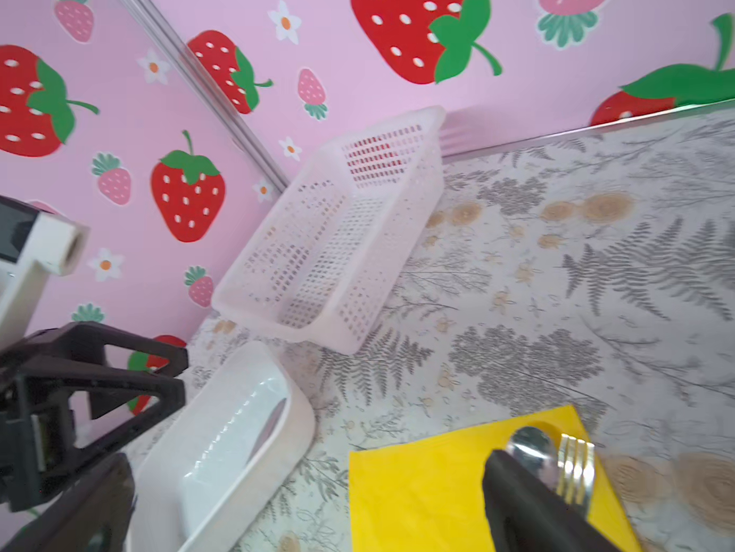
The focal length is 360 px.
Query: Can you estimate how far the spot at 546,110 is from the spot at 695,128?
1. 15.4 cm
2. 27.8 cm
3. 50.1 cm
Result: 1
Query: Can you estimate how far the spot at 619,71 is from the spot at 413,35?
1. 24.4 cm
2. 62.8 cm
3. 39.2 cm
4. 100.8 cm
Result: 1
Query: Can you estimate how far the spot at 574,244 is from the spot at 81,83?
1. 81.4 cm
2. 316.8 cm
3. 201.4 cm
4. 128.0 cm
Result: 1
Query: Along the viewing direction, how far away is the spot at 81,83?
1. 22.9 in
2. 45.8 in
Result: 1
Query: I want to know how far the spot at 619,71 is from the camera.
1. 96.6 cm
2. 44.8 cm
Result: 2
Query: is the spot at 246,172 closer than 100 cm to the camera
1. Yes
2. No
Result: 1
